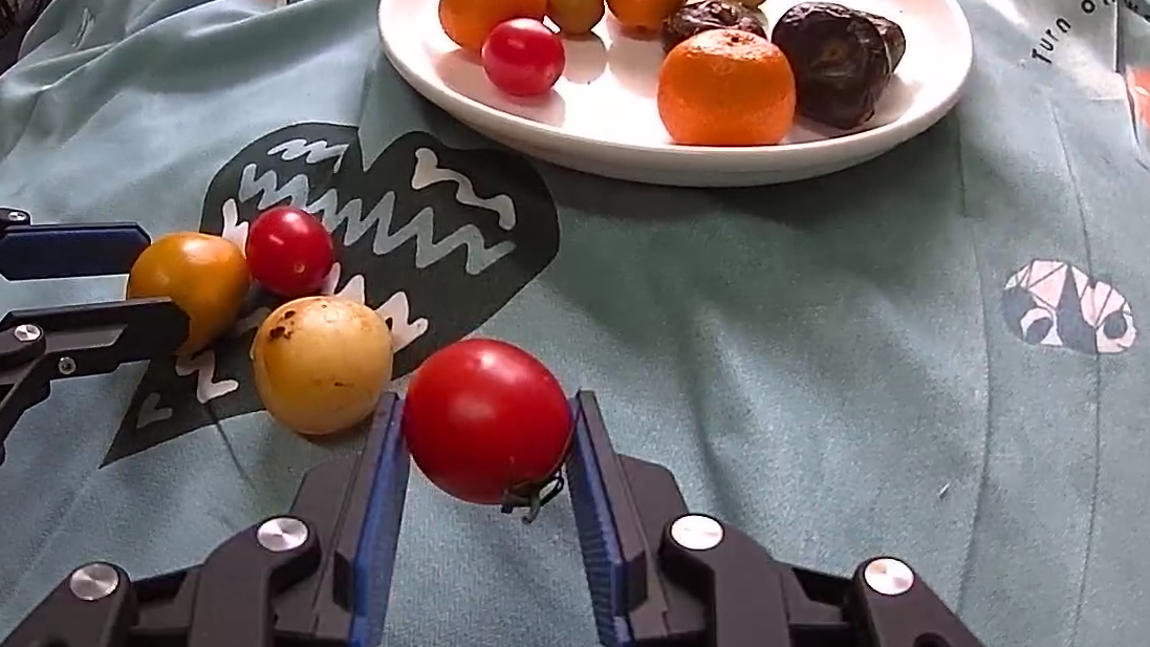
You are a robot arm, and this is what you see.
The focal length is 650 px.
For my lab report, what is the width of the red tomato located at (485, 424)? 2.9 cm.
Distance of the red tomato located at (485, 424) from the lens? 10.5 cm.
